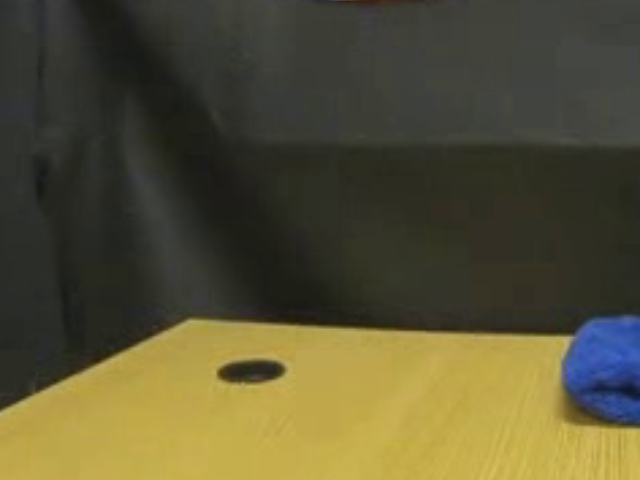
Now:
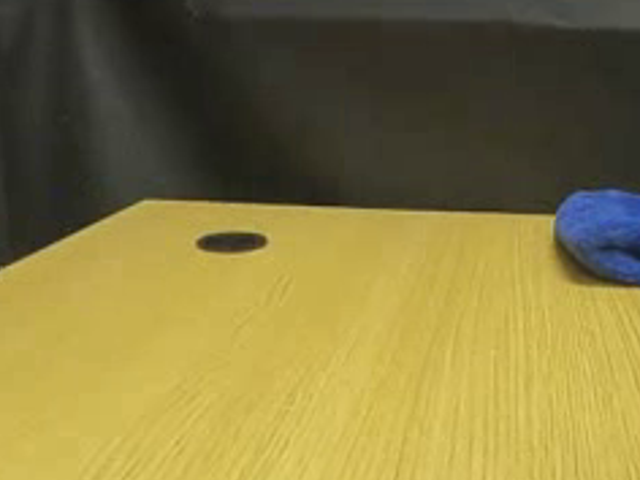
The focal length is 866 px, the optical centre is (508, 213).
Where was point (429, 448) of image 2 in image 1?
out of view
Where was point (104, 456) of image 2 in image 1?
out of view
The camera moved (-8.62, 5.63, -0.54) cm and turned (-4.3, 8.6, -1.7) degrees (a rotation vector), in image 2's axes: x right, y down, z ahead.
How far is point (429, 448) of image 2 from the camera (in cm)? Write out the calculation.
In image 1: out of view, so can't triangulate
Depth by eye: about 31.0 cm
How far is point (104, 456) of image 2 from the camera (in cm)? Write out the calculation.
In image 1: out of view, so can't triangulate
Depth by eye: about 28.4 cm
